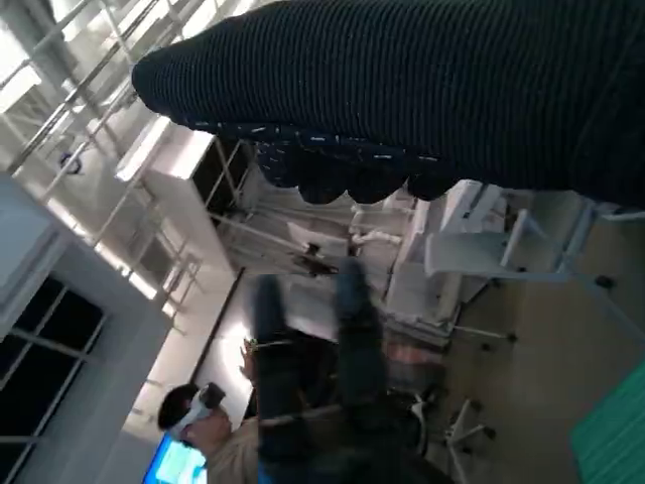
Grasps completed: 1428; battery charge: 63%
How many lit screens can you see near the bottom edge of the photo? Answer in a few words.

One screen

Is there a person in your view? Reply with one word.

Yes

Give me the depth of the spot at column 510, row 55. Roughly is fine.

The spot at column 510, row 55 appears at a camera distance of 6 centimeters.

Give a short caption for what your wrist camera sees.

Tilted view of a cluttered lab

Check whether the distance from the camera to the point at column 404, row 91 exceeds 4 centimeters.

yes

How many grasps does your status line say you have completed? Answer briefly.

1428 grasps

